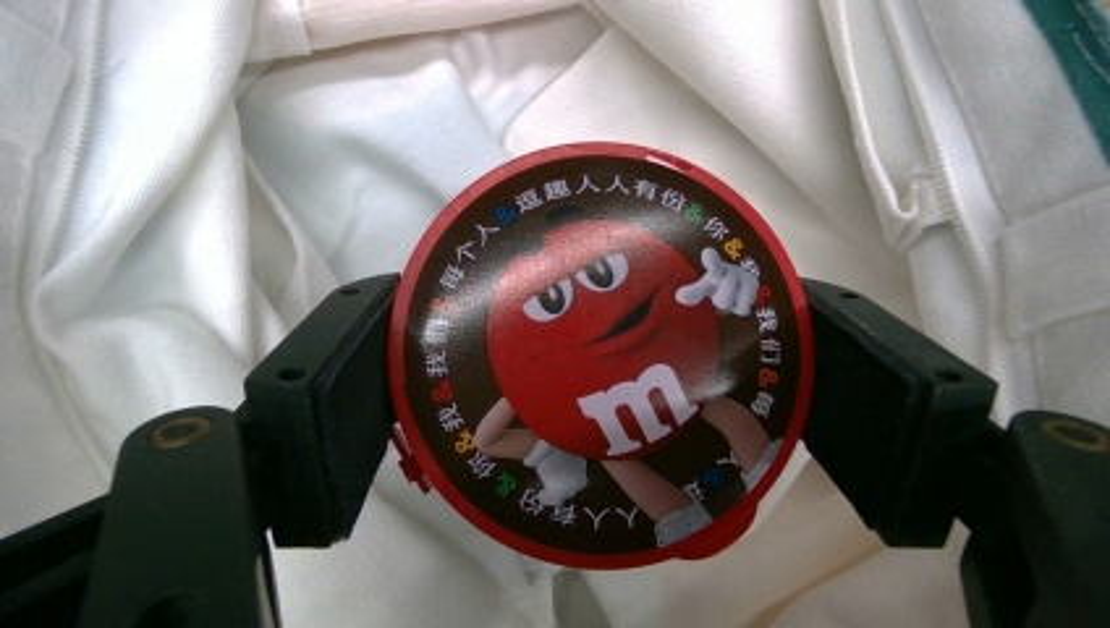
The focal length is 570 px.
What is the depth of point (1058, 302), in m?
0.104
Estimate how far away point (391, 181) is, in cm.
18.8
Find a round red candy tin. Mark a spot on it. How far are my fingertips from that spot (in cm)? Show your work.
Where the fingertips would meet: pixel (605, 324), depth ≈ 11.2 cm
Round red candy tin: pixel (603, 336), depth ≈ 8.0 cm
Ahead = object depth - fingertip depth = 8.0 - 11.2 = -3.2 cm
Right of the fingertips ≈ -0.3 cm
Down from the fingertips ≈ 0.1 cm
Straight-line distance = √(ahead² + right² + down²) = √((-3.2)² + (-0.3)² + 0.1²) = 3.2 cm
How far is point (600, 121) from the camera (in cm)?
19.0
